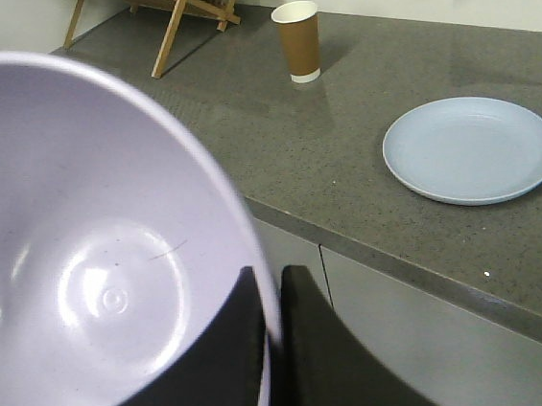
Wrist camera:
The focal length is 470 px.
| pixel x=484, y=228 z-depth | 58.3cm. |
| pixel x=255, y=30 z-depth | 115.4cm. |
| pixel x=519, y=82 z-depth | 77.8cm. |
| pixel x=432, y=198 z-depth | 61.7cm. |
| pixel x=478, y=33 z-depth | 91.8cm. |
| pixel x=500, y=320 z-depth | 54.3cm. |
